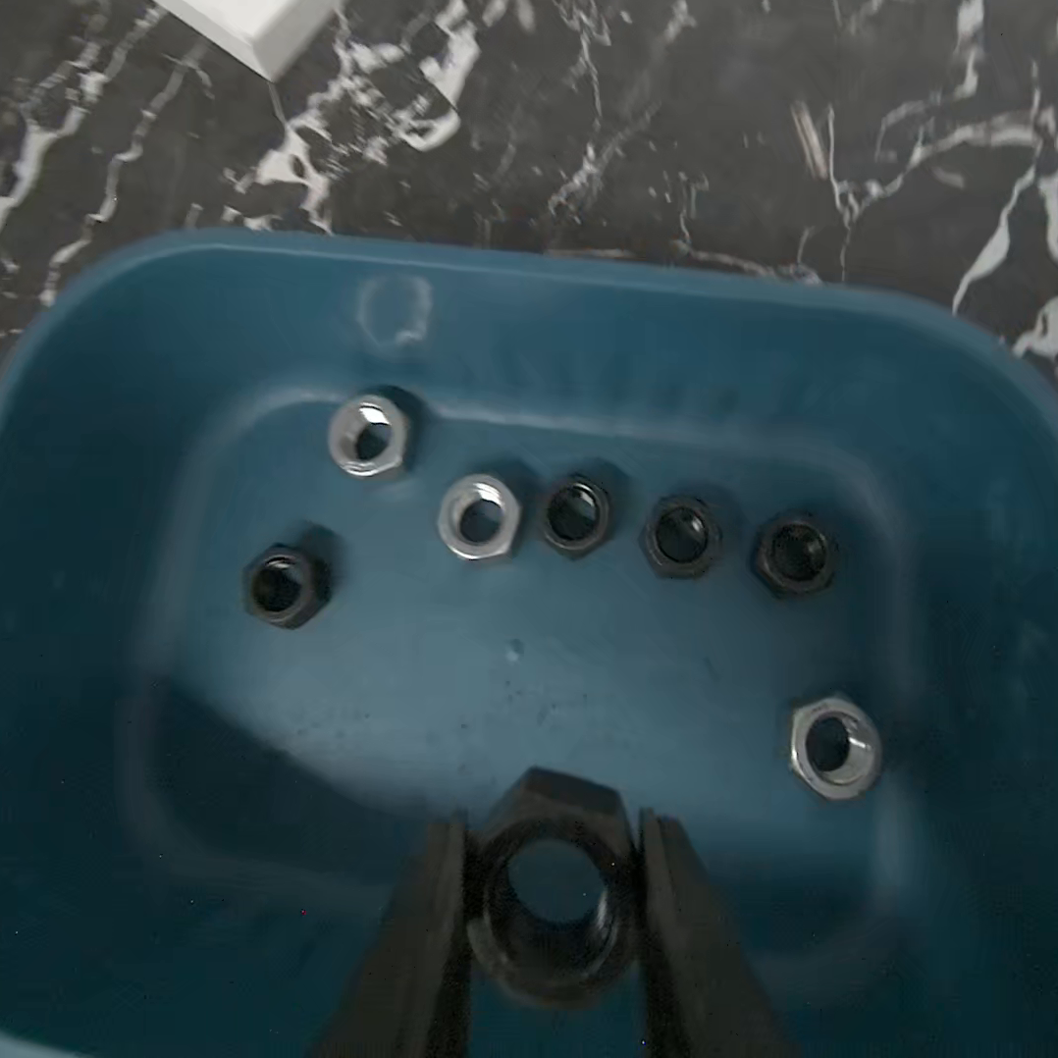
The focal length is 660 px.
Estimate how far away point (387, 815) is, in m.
0.19
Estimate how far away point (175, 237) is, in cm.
15.9
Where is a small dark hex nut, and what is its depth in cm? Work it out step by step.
Pixel: (285, 581)
Opposite edges: (251, 565), (320, 609)
Size in pixels = √((320 - 251)² + (609 - 565)²) = 82 px
Real size ≈ 2.4 cm
Depth = focal length · real size / size in pixels = 660 · 2.4 / 82 = 19.3 cm
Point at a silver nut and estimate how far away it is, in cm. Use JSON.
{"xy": [841, 777], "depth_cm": 17.4}
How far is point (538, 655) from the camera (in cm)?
19.2
